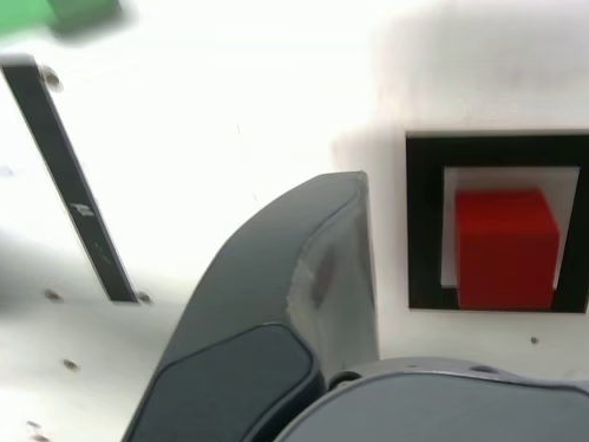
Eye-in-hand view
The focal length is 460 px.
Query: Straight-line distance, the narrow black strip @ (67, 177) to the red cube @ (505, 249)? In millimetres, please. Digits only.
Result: 227
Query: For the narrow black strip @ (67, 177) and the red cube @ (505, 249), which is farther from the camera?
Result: narrow black strip
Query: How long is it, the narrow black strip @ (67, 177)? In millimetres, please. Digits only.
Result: 148
